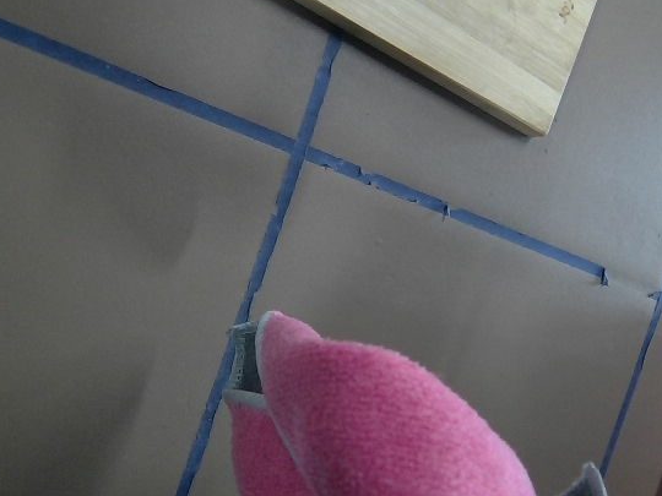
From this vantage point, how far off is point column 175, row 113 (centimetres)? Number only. 35.5
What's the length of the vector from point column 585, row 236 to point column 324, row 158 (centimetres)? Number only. 25.5
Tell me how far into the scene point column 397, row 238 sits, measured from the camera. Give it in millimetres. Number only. 427
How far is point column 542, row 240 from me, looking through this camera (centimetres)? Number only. 48.1
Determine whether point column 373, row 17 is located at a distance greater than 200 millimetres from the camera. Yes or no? Yes.
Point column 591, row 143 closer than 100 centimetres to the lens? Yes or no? Yes.
